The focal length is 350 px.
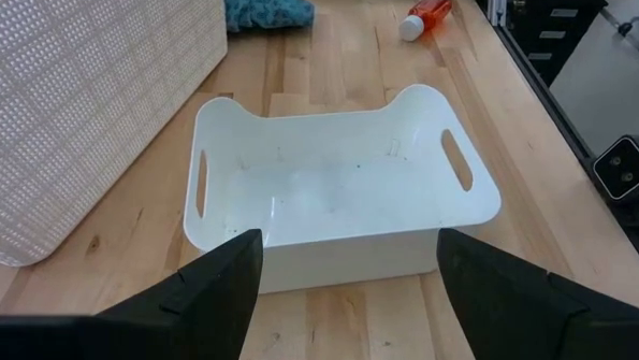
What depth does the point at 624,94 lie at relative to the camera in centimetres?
187.9

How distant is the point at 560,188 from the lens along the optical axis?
12.83 inches

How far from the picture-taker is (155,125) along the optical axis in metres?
0.348

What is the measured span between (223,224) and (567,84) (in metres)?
2.265

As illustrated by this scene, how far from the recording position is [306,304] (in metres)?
0.254

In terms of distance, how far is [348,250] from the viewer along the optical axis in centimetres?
20.9

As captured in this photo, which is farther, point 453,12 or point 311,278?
point 453,12

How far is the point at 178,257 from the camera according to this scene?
10.87 inches

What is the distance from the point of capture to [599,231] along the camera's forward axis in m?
0.296

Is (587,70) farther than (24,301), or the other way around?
(587,70)

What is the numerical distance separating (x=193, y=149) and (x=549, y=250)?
29.2 cm

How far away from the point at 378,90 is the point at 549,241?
0.238m

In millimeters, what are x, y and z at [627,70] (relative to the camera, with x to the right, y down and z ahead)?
(1819, -646, 2025)

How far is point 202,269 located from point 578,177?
1.248 feet

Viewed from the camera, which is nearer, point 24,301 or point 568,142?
point 24,301

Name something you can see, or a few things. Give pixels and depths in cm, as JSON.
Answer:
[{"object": "small white bin", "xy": [339, 193], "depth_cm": 31.5}]

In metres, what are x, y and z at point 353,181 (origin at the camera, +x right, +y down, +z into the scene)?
(0.032, 0.001, 0.324)

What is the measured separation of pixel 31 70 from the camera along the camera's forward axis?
21.2cm
